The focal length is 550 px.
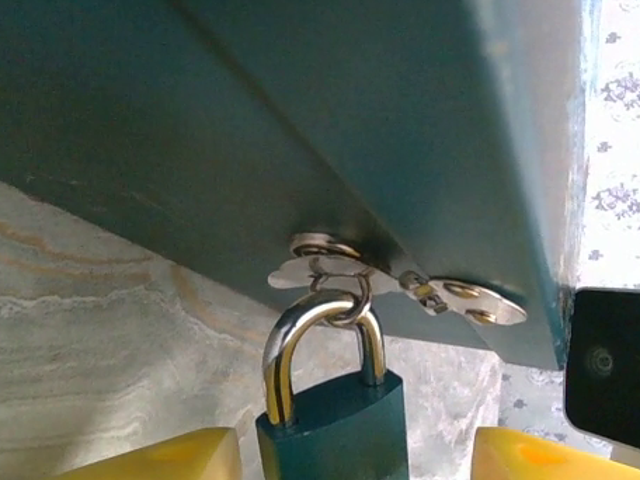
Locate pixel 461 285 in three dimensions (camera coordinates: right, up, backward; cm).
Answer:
(2.3, -0.7, -8.8)

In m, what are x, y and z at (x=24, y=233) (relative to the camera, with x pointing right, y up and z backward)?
(-0.046, 0.001, -0.087)

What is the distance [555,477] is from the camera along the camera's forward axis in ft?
0.227

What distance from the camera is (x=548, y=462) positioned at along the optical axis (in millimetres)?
74

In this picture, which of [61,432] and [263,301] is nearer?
[61,432]

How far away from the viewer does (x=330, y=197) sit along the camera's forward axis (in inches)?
2.76

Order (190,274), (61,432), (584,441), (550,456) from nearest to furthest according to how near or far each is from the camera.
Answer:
(550,456) → (61,432) → (190,274) → (584,441)

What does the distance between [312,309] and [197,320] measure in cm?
5.3

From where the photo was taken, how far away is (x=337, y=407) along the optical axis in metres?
0.086

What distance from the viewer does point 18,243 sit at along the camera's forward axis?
87 mm

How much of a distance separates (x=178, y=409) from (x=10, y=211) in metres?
0.060

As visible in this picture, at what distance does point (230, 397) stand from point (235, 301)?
0.026 meters

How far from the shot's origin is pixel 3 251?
84 millimetres

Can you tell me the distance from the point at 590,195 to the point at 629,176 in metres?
0.041

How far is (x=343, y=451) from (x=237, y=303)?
66mm

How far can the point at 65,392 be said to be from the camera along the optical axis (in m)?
0.097

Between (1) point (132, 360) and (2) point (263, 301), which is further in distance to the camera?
(2) point (263, 301)

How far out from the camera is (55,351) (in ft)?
0.309

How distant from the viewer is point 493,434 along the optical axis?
0.083m

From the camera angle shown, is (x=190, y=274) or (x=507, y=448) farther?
(x=190, y=274)

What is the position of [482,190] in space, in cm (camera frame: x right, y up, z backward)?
(1.8, 0.5, -6.0)

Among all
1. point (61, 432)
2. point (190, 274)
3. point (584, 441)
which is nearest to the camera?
point (61, 432)

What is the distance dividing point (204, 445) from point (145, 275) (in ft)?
0.137
